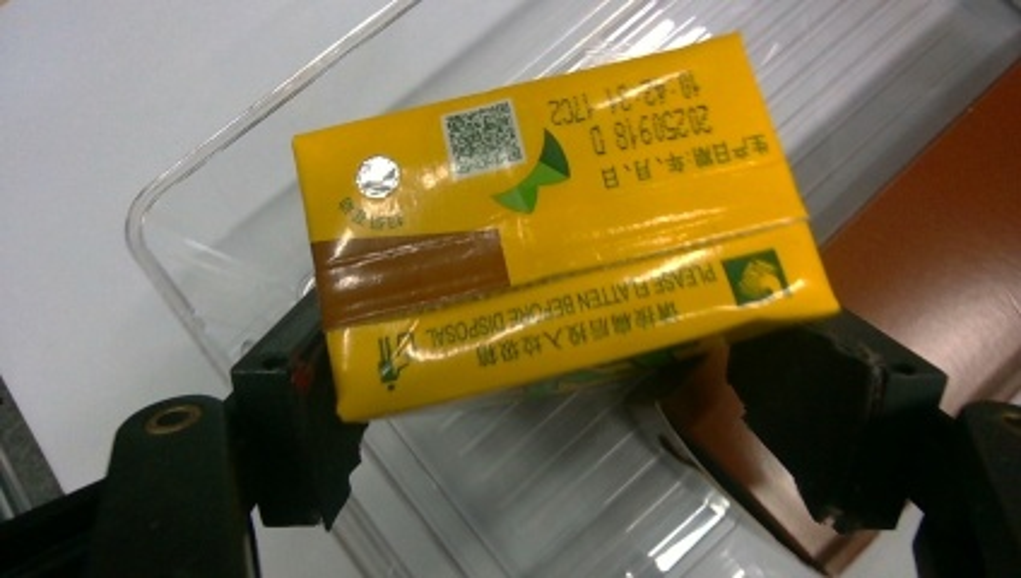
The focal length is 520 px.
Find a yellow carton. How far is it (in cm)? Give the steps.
Position in the image: (557, 227)
Edges: (319, 280), (788, 173)
Size in the image = sqrt((788 - 319)^2 + (280 - 173)^2) = 481 px
Real size ≈ 6.6 cm
Distance = focal length * real size / size in the image = 520 * 6.6 / 481 = 7.1 cm
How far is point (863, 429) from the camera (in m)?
0.065
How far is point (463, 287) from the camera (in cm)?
6.9
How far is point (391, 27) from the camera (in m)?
0.209
